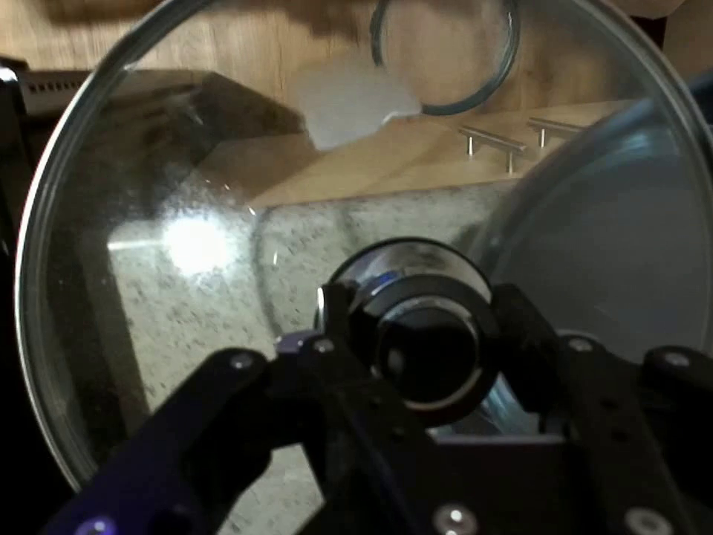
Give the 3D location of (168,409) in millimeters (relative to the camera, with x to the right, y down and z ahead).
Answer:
(-35, 27, 100)

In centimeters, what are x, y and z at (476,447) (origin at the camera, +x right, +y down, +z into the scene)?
(2.1, 3.1, 9.6)

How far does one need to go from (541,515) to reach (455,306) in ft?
0.235

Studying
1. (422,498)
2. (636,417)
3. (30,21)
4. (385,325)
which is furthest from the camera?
(30,21)

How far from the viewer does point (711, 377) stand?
0.116m

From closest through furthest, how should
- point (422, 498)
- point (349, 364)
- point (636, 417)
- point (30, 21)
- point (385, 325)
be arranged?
1. point (422, 498)
2. point (636, 417)
3. point (349, 364)
4. point (385, 325)
5. point (30, 21)

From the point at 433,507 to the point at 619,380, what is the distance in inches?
2.20

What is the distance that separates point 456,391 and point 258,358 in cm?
5.9

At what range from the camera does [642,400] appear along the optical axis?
11.9cm

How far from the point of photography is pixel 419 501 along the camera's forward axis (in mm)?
73

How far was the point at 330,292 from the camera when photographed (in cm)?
15.7

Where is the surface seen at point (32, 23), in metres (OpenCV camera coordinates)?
(-0.574, -0.432, 0.933)

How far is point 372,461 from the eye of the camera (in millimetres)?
83

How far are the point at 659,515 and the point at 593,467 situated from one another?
0.034 feet

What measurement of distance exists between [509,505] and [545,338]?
60mm

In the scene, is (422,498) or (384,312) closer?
(422,498)

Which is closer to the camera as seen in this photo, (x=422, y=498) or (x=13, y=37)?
(x=422, y=498)

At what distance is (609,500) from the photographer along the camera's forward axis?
2.96 inches

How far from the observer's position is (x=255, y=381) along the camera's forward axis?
112mm

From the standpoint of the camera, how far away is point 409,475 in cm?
7.8

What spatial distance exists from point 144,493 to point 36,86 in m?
0.315

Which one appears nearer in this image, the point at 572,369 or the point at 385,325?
the point at 572,369

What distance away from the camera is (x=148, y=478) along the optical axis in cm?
8.3
